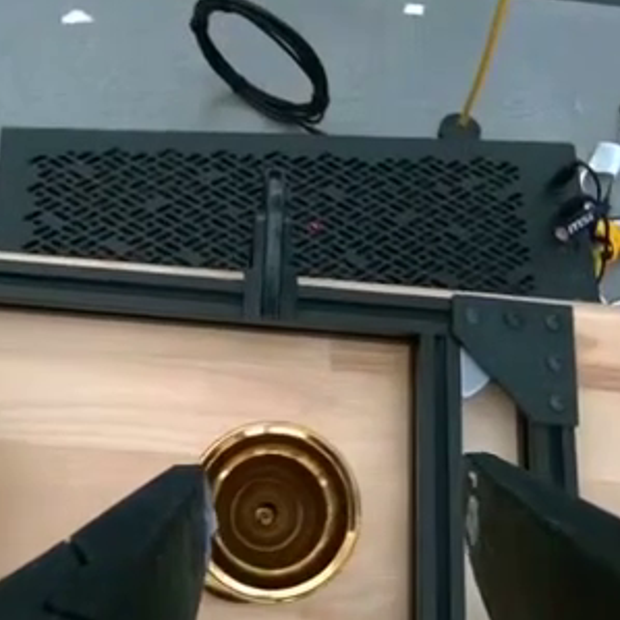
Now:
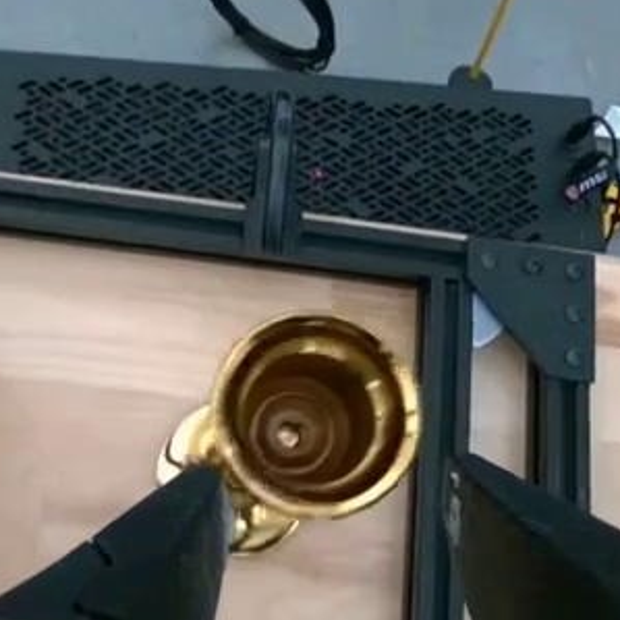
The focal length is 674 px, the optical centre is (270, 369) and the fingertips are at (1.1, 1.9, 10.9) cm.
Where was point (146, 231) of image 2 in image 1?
[154, 303]
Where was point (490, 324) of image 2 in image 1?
[477, 375]
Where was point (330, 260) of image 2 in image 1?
[326, 322]
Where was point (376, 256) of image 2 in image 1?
[368, 316]
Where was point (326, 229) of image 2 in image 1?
[321, 293]
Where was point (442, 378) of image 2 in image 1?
[435, 426]
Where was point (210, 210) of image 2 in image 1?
[212, 282]
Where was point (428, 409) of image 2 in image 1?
[423, 457]
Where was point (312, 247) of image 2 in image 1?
[308, 311]
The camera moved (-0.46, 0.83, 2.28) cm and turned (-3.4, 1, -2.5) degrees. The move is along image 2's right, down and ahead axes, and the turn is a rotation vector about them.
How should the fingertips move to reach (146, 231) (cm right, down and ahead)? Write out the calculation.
Match in image 1: (154, 303)
Lens distortion: small
With the camera's turn undone = (154, 303) rotated by (3.4, -1, 2.5) degrees = (145, 257)
Parallax in y = 257 - 231 = 26 px
Pixels from centre = 257 - 369 = -112 px
Depth = (focal length · move down - pixels from centre · move ahead) / parallax = (674 · 0.83 - (-112) · 2.28) / 26 = (559.42 - (-255.36)) / 26 = 814.78 / 26 = 31.3 cm
Right of the camera = (x - centre x) · depth / focal length = (146 - 270) · 31.3 / 674 = -5.8 cm
Down from the camera = (y - centre y) · depth / focal length = (231 - 369) · 31.3 / 674 = -6.4 cm
Offset = (right, down, depth) - fingertips = (-5.8, -6.4, 31.3) - (1.1, 1.9, 10.9) = (-6.9, -8.3, 20.4) cm
Between the fingers? no
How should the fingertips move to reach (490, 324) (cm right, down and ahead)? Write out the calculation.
Match in image 1: (477, 375)
Lens distortion: small
With the camera's turn undone = (477, 375) rotated by (3.4, -1, 2.5) degrees = (465, 344)
Parallax in x = 465 - 490 = -25 px
Pixels from centre = 465 - 270 = 195 px
Depth = (focal length · move right - pixels from centre · move ahead) / parallax = (674 · (-0.46) - 195 · 2.28) / (-25) = (-310.04 - 444.6) / (-25) = -754.64 / (-25) = 30.2 cm
Right of the camera = (x - centre x) · depth / focal length = (490 - 270) · 30.2 / 674 = 9.9 cm
Down from the camera = (y - centre y) · depth / focal length = (324 - 369) · 30.2 / 674 = -2.0 cm
Offset = (right, down, depth) - fingertips = (9.9, -2.0, 30.2) - (1.1, 1.9, 10.9) = (8.8, -3.9, 19.3) cm
Between the fingers? no
